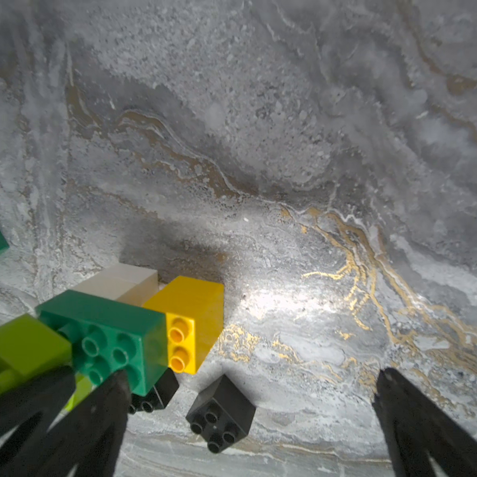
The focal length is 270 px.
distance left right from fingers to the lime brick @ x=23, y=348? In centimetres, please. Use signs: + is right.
-10.5
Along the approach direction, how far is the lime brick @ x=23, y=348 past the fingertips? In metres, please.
0.021
